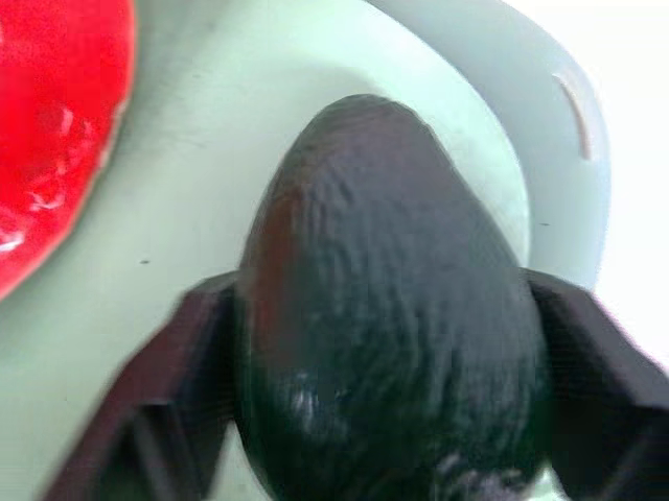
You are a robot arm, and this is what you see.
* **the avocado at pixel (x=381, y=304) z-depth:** 59 millimeters.
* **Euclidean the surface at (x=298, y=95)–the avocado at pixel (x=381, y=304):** 79 millimeters.
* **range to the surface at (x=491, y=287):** 65 millimeters.
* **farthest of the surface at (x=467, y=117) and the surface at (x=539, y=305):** The surface at (x=467, y=117).
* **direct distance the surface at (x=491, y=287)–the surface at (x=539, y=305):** 15 millimeters.
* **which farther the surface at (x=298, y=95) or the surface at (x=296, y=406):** The surface at (x=298, y=95).
